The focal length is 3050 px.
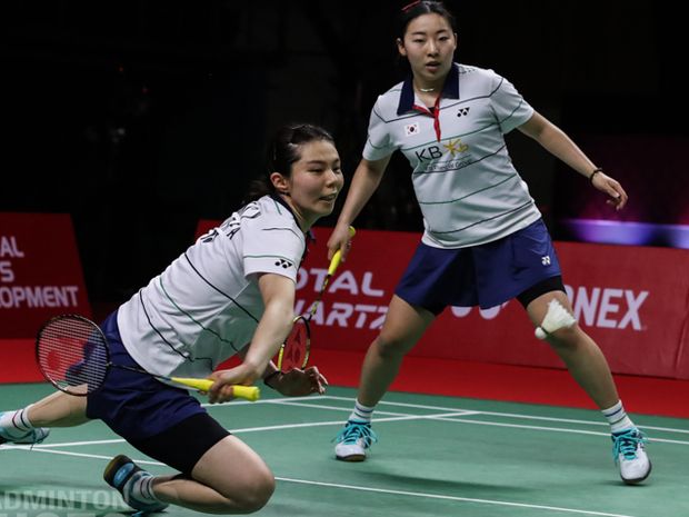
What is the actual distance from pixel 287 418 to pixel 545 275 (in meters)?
3.42

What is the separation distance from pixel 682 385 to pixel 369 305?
3.03 metres

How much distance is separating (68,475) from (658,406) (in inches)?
283

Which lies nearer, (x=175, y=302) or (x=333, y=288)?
(x=175, y=302)

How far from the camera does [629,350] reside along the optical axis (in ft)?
67.2

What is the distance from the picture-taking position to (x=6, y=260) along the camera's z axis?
21.9 metres

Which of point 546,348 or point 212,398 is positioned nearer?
point 212,398

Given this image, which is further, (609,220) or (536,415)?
(609,220)

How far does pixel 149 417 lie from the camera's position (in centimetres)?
912

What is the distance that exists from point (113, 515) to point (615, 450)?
2.87 m

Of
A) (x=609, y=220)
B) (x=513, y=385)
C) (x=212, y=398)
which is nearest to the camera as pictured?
(x=212, y=398)

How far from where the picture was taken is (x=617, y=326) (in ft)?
67.4

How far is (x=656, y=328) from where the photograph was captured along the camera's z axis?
66.8 feet

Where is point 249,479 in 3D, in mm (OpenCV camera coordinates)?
(-277, 644, 8890)

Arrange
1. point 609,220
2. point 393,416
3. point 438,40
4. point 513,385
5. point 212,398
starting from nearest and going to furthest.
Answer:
point 212,398 < point 438,40 < point 393,416 < point 513,385 < point 609,220

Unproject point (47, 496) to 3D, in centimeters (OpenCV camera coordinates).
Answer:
(-99, 79, 1017)

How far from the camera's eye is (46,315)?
73.5 feet

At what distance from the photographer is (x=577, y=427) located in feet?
50.7

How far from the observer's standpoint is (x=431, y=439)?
14017mm

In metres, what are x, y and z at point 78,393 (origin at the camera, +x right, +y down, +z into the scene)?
(-0.80, 0.40, 9.15)

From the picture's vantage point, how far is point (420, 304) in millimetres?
12267

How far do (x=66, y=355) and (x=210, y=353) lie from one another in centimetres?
45

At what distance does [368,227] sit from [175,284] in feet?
73.5
